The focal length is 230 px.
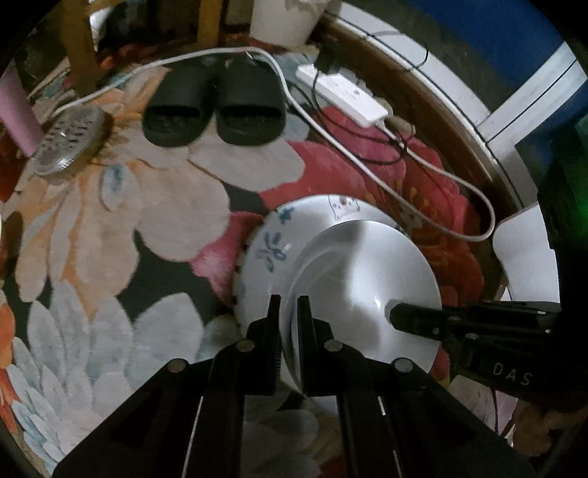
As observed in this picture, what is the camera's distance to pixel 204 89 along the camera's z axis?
231 millimetres

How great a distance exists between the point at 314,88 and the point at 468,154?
352mm

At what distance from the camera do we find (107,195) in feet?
0.653

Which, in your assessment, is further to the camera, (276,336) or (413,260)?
(413,260)

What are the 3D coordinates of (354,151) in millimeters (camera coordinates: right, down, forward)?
(95, -145, 321)

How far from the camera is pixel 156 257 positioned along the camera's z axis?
199 millimetres

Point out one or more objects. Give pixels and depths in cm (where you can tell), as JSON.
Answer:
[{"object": "round metal strainer", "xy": [70, 140]}, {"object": "white power strip", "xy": [342, 92], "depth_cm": 33.4}, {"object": "pink cylinder", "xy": [18, 110]}, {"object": "plain white plate", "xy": [360, 279], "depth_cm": 14.9}]

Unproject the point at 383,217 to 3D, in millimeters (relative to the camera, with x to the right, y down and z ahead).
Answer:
(91, -28, 218)

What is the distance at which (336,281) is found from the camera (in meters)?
0.145

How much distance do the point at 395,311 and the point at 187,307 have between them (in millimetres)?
179

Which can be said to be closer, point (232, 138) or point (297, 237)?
point (297, 237)

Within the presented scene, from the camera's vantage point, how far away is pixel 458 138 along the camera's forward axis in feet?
1.154

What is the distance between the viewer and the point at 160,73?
0.922 feet

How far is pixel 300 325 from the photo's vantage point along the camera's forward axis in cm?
9.4

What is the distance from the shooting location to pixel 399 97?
16.08 inches

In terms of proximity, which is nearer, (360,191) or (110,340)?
(110,340)

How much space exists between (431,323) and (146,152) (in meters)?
0.339

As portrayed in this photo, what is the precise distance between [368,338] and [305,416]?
126mm
